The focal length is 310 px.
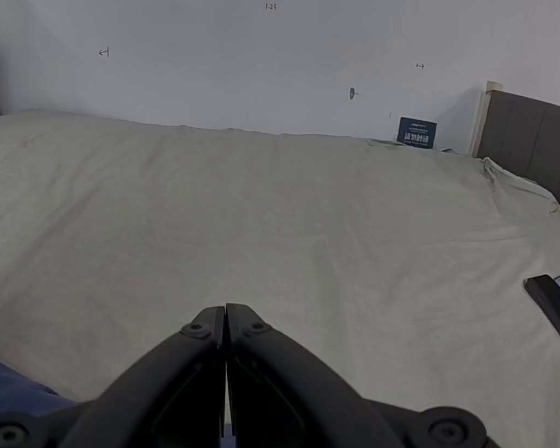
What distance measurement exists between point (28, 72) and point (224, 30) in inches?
35.79

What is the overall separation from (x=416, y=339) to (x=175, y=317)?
10.33 inches

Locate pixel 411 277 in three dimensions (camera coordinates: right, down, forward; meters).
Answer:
(0.185, 0.079, 0.413)

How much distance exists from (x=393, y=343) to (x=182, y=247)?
28.7cm

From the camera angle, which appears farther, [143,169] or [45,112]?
[45,112]

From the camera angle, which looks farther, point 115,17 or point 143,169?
point 115,17

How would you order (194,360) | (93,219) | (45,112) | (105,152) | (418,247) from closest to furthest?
(194,360)
(93,219)
(418,247)
(105,152)
(45,112)

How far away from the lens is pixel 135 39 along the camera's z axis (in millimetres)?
924

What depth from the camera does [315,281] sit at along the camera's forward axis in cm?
38.6

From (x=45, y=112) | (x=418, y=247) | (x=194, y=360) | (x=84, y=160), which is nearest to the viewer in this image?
(x=194, y=360)

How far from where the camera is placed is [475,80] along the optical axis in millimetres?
1077

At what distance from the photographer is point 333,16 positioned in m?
0.942

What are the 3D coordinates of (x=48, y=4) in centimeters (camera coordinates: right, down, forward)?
(-93.7, -87.9, 78.9)

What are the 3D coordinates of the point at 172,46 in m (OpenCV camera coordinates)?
(-0.383, -0.646, 0.953)

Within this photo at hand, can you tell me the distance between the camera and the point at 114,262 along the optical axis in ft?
1.139

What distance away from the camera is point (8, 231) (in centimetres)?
33.2

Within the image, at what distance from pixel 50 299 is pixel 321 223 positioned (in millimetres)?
408

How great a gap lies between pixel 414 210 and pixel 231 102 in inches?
30.77

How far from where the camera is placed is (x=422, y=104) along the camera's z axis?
44.13 inches

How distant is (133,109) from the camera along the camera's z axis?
1.056 m

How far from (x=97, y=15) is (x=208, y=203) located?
1005 millimetres

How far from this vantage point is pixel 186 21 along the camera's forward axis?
2.994ft

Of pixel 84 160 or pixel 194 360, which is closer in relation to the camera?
pixel 194 360
